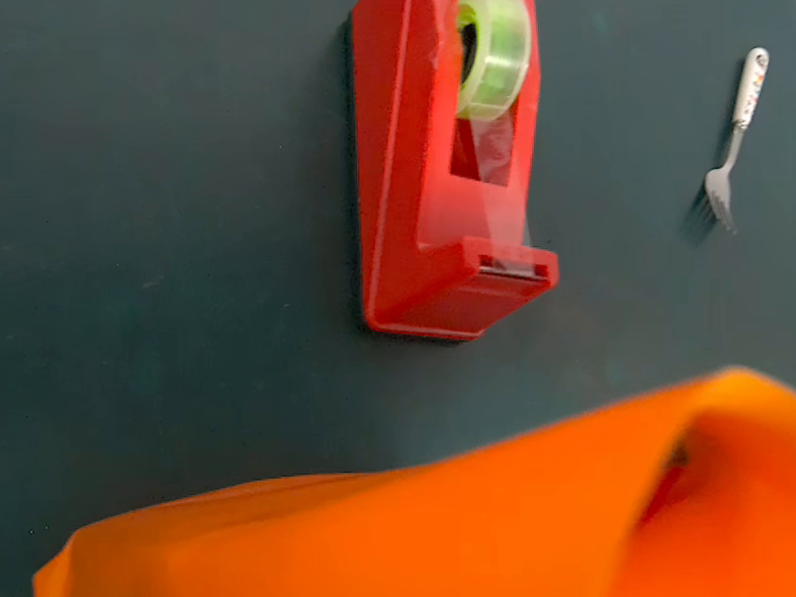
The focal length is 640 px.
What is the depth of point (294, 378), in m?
0.250
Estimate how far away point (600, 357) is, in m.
0.333
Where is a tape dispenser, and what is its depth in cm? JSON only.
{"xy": [446, 151], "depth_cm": 24.4}
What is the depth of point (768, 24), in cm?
51.7
